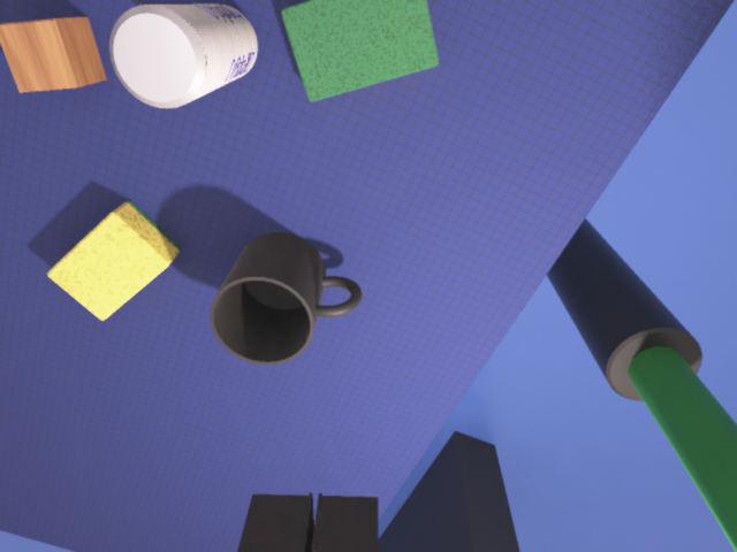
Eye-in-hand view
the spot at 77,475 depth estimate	63.7cm
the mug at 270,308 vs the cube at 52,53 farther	the mug
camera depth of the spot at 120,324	52.8cm
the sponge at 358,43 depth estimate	37.3cm
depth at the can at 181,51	27.9cm
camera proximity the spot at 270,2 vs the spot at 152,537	the spot at 270,2
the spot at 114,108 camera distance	42.7cm
